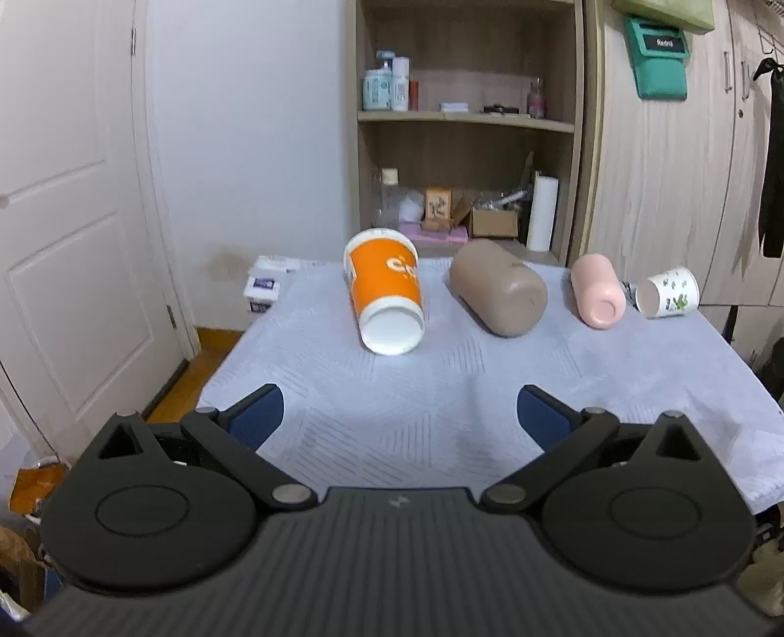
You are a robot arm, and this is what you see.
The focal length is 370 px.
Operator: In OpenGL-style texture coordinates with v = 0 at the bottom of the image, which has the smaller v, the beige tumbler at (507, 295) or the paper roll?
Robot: the beige tumbler
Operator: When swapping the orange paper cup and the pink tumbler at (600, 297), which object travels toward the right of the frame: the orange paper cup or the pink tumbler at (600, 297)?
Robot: the orange paper cup
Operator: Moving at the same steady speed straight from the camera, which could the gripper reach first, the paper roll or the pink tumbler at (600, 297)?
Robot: the pink tumbler
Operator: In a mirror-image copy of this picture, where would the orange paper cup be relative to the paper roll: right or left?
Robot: right
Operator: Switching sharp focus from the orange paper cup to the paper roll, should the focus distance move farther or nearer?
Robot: farther
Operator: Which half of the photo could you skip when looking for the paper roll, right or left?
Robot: left
